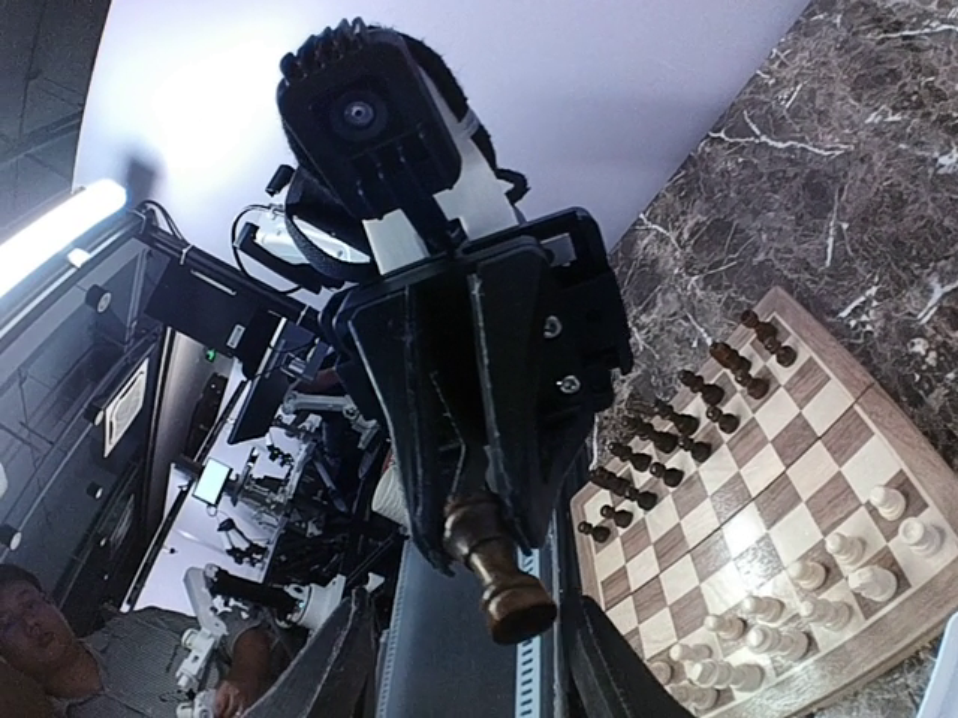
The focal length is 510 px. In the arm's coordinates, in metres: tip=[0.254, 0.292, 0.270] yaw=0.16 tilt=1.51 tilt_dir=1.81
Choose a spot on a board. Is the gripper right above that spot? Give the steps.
Board: at (786, 482)
Going straight down, the gripper lands at: (882, 690)
Error right in the image ≈ 0.011 m (measured in the arm's xy plane; from this camera angle, the point appears left of the landing spot)
Error up in the image ≈ 0.145 m
Image right, in the arm's axes = (cos(yaw), sin(yaw)) = (cos(0.16), sin(0.16)) = (0.987, 0.159)
Image up, in the arm's axes = (-sin(yaw), cos(yaw)) = (-0.159, 0.987)
Move = error right · image right + error up · image up = 0.011 · (0.987, 0.159) + 0.145 · (-0.159, 0.987) = (-0.012, 0.145) m
New position = tip + move = (0.254, 0.292) + (-0.012, 0.145) = (0.242, 0.437) m
Length of the move = √((-0.012)² + 0.145²) = 0.145 m
Lined up (within 0.02 m)? 0.145 ≥ 0.02, so no
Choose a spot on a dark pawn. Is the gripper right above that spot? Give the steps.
Dark pawn: at (620, 516)
Going straight down, the gripper lands at: (882, 690)
Error right in the image ≈ -0.120 m
Error up in the image ≈ 0.222 m
Image right, in the arm's axes = (cos(yaw), sin(yaw)) = (cos(0.16), sin(0.16)) = (0.987, 0.159)
Image up, in the arm's axes = (-sin(yaw), cos(yaw)) = (-0.159, 0.987)
Move = error right · image right + error up · image up = -0.120 · (0.987, 0.159) + 0.222 · (-0.159, 0.987) = (-0.154, 0.200) m
New position = tip + move = (0.254, 0.292) + (-0.154, 0.200) = (0.100, 0.492) m
Length of the move = √((-0.154)² + 0.200²) = 0.252 m
Lined up (within 0.02 m)? 0.252 ≥ 0.02, so no
